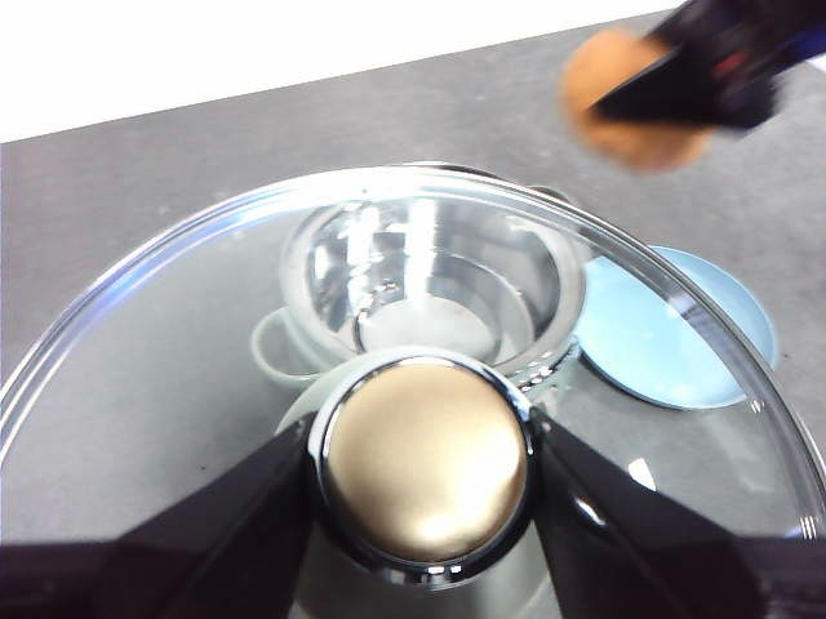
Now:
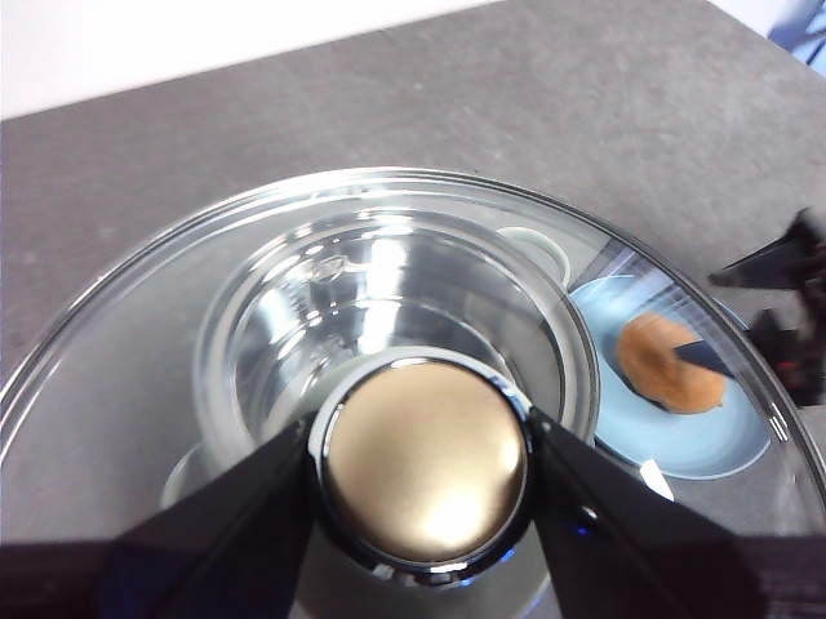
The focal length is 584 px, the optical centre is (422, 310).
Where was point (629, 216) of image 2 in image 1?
[658, 206]
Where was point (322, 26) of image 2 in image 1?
[402, 49]
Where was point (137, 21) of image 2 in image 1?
[255, 38]
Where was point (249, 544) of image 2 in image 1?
on the gripper
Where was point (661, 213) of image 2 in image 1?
[689, 205]
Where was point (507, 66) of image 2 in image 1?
[561, 84]
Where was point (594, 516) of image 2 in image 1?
on the gripper
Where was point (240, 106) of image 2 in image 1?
[330, 109]
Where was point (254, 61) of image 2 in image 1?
[345, 76]
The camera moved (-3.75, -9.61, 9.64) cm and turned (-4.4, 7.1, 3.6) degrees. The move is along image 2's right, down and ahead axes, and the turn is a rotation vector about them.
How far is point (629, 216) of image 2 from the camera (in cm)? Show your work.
Same point in image 1: (658, 206)
Lens distortion: small
Without the rotation = (658, 206) rotated by (4.4, -7.1, -3.6) degrees = (573, 152)
Shift in y = 152 - 216 = -64 px
Pixels from centre = 152 - 310 = -158 px
Depth = (focal length × move down - pixels from centre × move ahead) / shift = (584 × (-9.61) - (-158) × 9.64) / (-64) = (-5612.24 - (-1523.12)) / (-64) = -4089.12 / (-64) = 63.9 cm
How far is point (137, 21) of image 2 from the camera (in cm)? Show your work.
Same point in image 1: (255, 38)
Lens distortion: small
Without the rotation = (255, 38) rotated by (4.4, -7.1, -3.6) degrees = (144, -19)
Shift in y = -19 - 21 = -40 px
Pixels from centre = -19 - 310 = -329 px
Depth = (focal length × move down - pixels from centre × move ahead) / shift = (584 × (-9.61) - (-329) × 9.64) / (-40) = (-5612.24 - (-3171.56)) / (-40) = -2440.68 / (-40) = 61.0 cm
